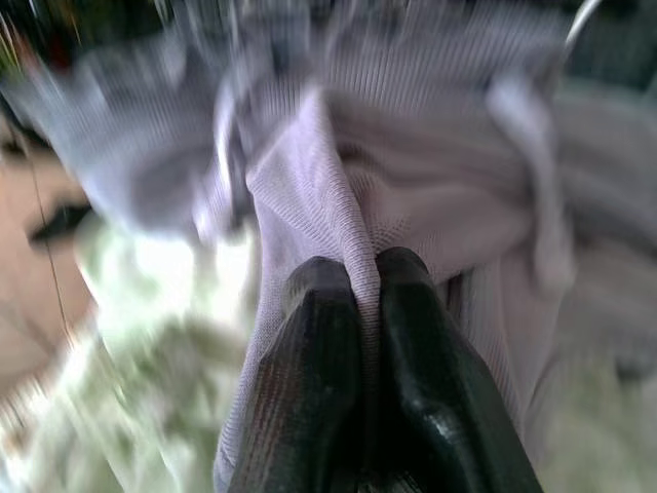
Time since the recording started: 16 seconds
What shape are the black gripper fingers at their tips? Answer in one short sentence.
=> The tips of the black fingers are rounded.
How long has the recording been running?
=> 16 seconds
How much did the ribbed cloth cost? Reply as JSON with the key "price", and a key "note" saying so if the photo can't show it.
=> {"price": null, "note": "The photo can't show what the cloth cost."}
checking depth order, pixel (493, 256) or pixel (343, 196) nearer the camera?
=> pixel (343, 196)
Depth estimate for the lilac garment at (410, 206), please. Round it. Say it as you would aloud.
=> ten centimetres
In the actual world, pixel (343, 196) is how far from pixel (351, 243)? Round it. Say it as you would aloud.
=> one centimetre
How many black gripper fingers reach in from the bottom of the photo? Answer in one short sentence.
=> There are two black gripper fingers.
Say how far pixel (493, 256) is from the lilac garment at (410, 206). Round it. Say it as you would aloud.
=> three centimetres
